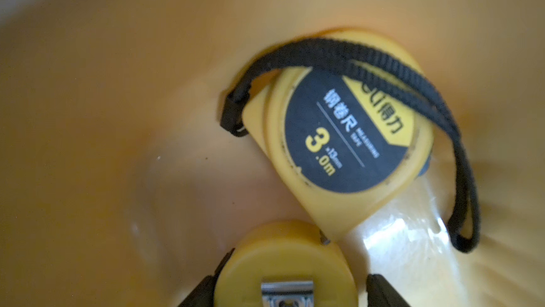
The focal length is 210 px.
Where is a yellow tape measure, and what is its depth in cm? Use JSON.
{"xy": [286, 293], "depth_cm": 7.9}
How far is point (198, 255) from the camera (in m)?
0.104
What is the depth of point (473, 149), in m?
0.074
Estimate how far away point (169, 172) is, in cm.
9.9
